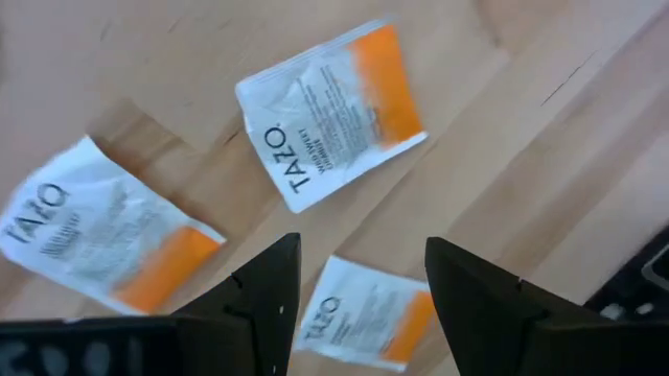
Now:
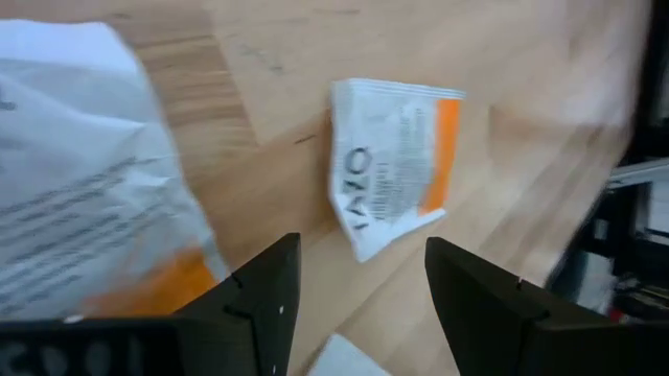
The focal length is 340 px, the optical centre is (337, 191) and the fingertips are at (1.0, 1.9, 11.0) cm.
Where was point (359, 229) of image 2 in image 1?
[299, 185]
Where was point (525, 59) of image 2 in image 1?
out of view
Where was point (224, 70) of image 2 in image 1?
[156, 124]
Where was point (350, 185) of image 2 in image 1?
[279, 156]
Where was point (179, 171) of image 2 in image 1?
[151, 191]
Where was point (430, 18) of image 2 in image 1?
out of view
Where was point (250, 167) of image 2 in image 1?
[203, 168]
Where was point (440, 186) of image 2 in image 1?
[404, 115]
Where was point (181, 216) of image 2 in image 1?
[164, 212]
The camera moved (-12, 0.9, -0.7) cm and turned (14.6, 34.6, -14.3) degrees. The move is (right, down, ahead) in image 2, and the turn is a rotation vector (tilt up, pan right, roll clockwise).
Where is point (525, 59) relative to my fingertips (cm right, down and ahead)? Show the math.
Match in image 1: out of view, so can't triangulate
Depth by eye: about 21.8 cm
Right of the camera: about 12.2 cm
Down from the camera: about -8.6 cm
Offset = (right, down, depth) - fingertips = (12.2, -8.6, 21.8) - (1.0, 1.9, 11.0) = (11.2, -10.5, 10.8) cm
Between the fingers? no
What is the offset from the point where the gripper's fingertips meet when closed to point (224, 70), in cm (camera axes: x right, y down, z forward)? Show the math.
Match in image 1: (156, 124)
Lens distortion: small
With the camera's turn undone = (156, 124) rotated by (-14.6, -34.6, 14.3) degrees = (-242, 82)
Disparity in x = -242 - 224 = -466 px
Pixels from centre = -242 - 337 = -579 px
Depth = (focal length * move right - pixels from centre * move ahead) / disparity = (340 * (-12) - (-579) * (-0.7)) / (-466) = (-4080 - 405.3) / (-466) = -4485.3 / (-466) = 9.6 cm
Right of the camera = (x - centre x) * depth / focal length = (224 - 337) * 9.6 / 340 = -3.2 cm
Down from the camera = (y - centre y) * depth / focal length = (70 - 191) * 9.6 / 340 = -3.4 cm
Offset = (right, down, depth) - fingertips = (-3.2, -3.4, 9.6) - (1.0, 1.9, 11.0) = (-4.2, -5.3, -1.4) cm
Between the fingers? no
